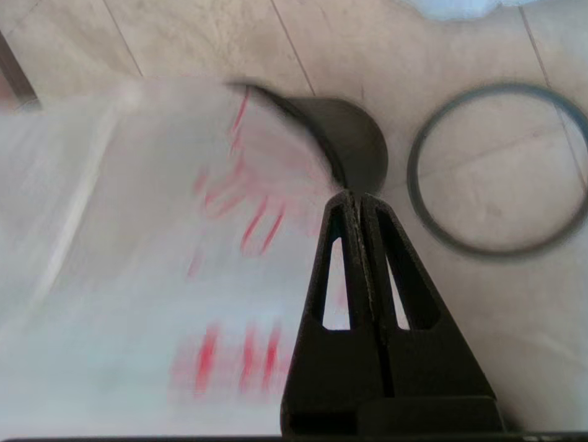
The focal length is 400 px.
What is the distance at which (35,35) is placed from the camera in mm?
847

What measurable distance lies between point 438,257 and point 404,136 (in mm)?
199

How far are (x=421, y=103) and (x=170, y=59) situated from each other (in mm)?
448

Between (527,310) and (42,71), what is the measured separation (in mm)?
1037

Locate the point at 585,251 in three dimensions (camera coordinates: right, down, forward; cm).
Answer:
(40.5, 4.3, 51.5)

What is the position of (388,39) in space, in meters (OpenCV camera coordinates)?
(0.132, -0.254, 0.545)

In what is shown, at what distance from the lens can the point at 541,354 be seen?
23.15 inches

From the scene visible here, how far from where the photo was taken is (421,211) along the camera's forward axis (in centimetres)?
60.2

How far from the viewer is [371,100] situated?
585 millimetres

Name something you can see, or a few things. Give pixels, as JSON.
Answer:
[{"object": "thin grey ring", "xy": [504, 167]}]

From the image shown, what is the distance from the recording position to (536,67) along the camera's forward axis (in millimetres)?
474

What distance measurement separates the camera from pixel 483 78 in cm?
50.6

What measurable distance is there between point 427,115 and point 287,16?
0.850 feet

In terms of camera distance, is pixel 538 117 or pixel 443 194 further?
pixel 443 194

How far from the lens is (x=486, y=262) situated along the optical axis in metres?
0.585

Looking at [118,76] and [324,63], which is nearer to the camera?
[324,63]

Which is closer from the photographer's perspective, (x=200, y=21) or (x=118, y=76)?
(x=200, y=21)

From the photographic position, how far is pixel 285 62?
62.7 centimetres
